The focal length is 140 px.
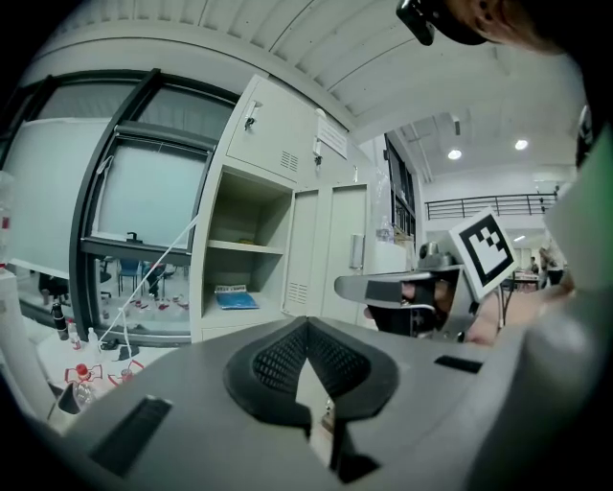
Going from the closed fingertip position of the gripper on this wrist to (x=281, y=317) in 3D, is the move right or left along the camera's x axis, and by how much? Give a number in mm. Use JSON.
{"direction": "left", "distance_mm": 93}

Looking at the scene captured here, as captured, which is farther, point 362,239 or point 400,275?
point 362,239

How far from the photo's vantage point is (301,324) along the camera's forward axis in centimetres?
9.4

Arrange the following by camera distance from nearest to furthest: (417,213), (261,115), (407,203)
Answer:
(261,115) → (407,203) → (417,213)

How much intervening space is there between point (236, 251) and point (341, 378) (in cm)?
79.5

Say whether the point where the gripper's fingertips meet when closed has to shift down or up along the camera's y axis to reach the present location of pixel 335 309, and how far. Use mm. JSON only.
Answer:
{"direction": "down", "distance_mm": 129}

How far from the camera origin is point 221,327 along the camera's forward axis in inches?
13.30

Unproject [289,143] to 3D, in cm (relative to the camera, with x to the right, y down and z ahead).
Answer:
(-6.2, -38.4, 47.8)

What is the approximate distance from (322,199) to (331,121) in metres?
1.619

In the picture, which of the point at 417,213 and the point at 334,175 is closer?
the point at 334,175

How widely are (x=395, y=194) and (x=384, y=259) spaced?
9.837 ft

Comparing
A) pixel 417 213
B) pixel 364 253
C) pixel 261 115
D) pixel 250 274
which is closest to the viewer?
pixel 364 253

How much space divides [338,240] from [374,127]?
1830 mm

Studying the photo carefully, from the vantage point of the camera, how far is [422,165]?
4268 millimetres

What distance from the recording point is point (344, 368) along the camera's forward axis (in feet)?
0.217

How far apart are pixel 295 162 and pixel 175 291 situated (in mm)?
1447

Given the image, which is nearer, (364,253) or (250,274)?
(364,253)

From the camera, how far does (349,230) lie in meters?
0.398

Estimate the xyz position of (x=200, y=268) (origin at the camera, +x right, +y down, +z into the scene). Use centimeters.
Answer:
(-26.5, 6.0, 31.4)

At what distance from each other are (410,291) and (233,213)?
818mm

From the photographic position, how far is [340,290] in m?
0.160

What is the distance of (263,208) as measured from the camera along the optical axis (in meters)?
0.757

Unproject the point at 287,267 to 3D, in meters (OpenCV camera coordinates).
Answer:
(-0.062, 0.073, 0.476)

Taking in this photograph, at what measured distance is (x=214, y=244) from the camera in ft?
1.252

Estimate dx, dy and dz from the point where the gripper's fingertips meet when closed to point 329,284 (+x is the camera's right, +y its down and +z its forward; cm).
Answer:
(6.0, 5.9, 29.4)

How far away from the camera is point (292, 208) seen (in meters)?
0.484

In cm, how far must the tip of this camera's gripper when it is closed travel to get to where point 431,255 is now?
14.3
